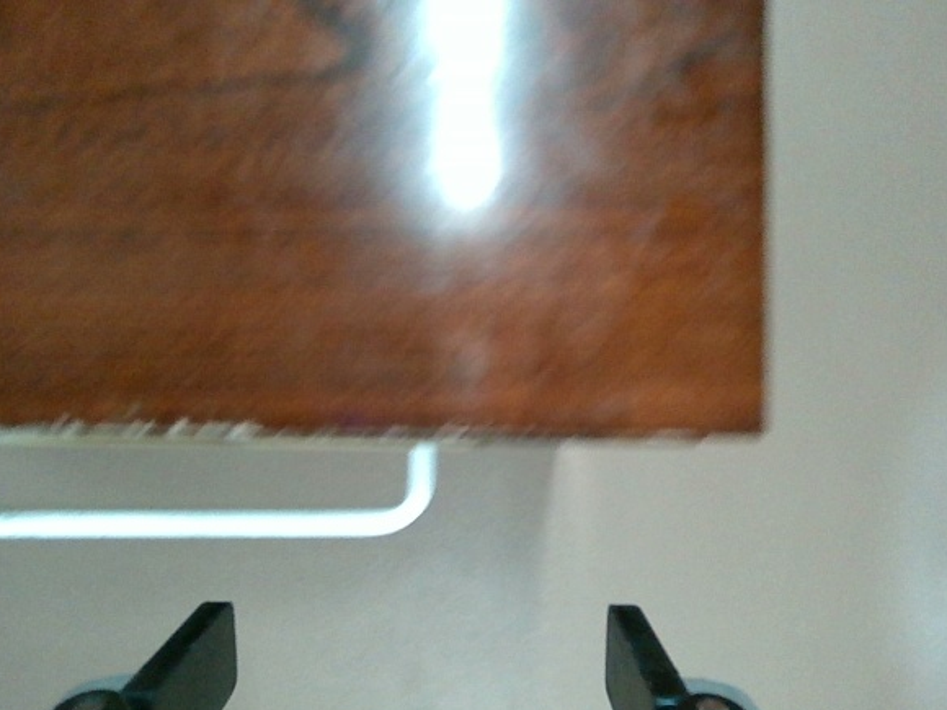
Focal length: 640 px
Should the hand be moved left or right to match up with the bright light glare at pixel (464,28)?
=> right
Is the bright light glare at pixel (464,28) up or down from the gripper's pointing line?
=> up
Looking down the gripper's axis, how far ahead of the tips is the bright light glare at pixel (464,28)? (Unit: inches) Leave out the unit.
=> 0.6
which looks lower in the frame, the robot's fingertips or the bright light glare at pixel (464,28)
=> the robot's fingertips
